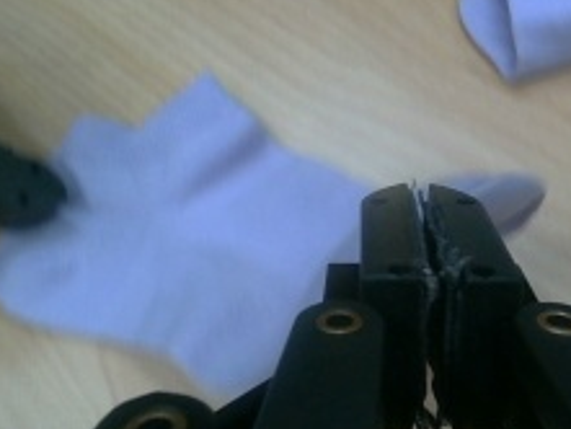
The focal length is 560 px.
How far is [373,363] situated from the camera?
0.207 feet

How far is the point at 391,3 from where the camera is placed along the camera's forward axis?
0.223m

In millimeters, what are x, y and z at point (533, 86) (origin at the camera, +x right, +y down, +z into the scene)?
(90, -47, 194)

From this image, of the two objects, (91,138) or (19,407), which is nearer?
(19,407)

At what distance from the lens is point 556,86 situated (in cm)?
19.2

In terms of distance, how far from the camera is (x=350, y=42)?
0.218m

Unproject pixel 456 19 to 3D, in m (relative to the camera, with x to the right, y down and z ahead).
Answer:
(0.067, -0.077, 0.214)

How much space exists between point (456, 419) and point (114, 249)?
0.460 feet

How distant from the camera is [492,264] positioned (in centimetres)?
7.6

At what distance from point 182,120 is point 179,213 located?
3.3 centimetres

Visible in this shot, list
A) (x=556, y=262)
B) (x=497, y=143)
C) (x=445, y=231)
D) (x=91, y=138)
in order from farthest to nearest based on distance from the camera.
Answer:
1. (x=91, y=138)
2. (x=497, y=143)
3. (x=556, y=262)
4. (x=445, y=231)

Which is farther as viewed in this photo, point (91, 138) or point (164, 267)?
point (91, 138)

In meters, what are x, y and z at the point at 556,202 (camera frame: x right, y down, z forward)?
(0.088, -0.004, 0.172)

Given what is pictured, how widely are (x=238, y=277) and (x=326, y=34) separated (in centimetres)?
10.5

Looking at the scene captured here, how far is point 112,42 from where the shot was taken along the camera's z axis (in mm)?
238

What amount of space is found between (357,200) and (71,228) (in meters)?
0.096

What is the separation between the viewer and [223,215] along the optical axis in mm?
190

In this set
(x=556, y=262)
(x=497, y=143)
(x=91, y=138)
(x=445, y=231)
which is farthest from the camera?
(x=91, y=138)

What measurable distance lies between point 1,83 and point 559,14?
0.215 m

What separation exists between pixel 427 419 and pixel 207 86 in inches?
5.91

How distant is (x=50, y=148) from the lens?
0.219 m

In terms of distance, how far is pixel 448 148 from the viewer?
0.189 meters
